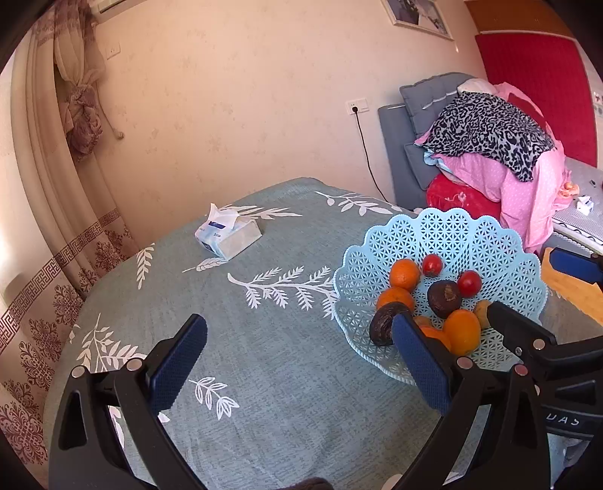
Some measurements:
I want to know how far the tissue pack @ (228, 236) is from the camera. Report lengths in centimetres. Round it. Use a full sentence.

Looking through the camera, the tissue pack @ (228, 236) is about 41cm away.

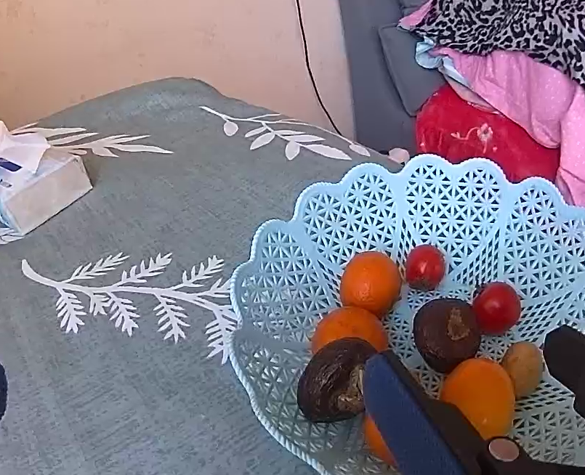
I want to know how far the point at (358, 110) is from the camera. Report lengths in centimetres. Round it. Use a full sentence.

Looking through the camera, the point at (358, 110) is about 170cm away.

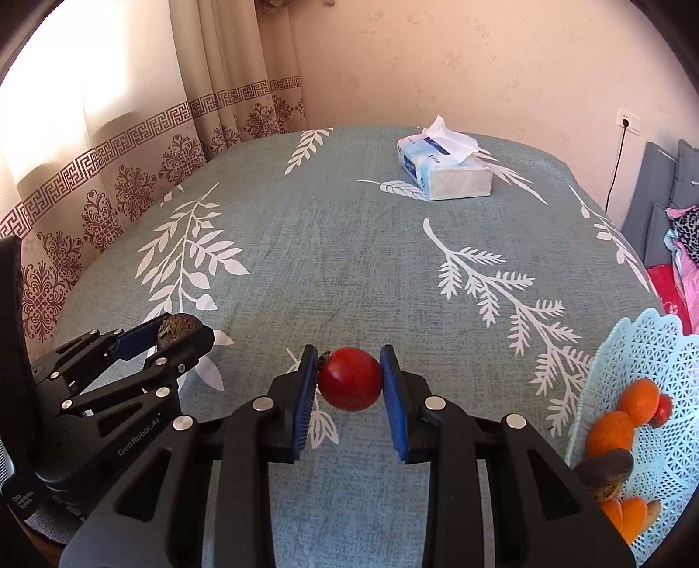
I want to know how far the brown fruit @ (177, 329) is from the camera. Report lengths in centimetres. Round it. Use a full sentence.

Looking through the camera, the brown fruit @ (177, 329) is about 15cm away.

